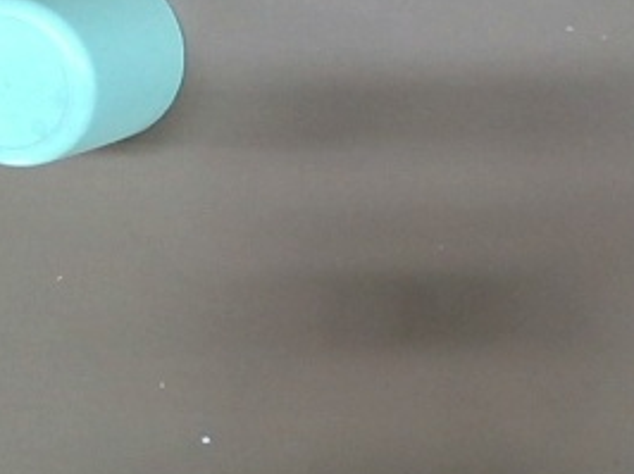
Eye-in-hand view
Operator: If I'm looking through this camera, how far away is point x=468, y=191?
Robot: 38.9 cm.
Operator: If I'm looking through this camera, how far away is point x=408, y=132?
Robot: 38.3 cm.
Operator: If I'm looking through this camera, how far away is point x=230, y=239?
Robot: 40.7 cm.
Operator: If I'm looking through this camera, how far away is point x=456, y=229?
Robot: 39.5 cm.
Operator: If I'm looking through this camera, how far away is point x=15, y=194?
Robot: 41.0 cm.
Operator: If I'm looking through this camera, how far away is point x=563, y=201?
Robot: 38.6 cm.
